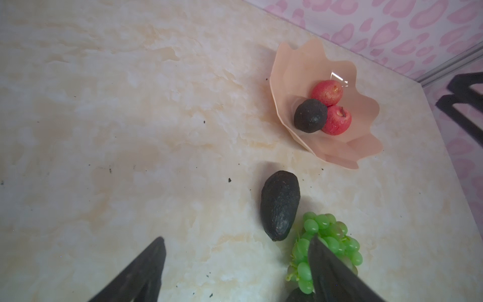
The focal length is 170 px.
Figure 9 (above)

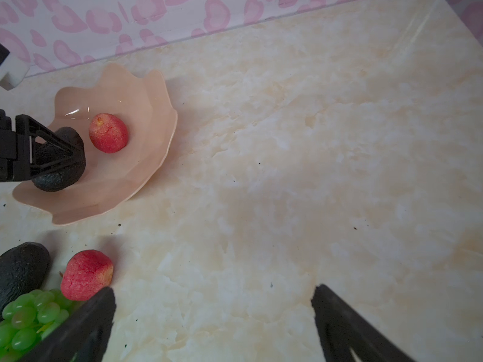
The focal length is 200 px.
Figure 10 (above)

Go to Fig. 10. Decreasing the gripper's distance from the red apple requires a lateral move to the left.
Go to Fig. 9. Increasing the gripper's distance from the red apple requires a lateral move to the left.
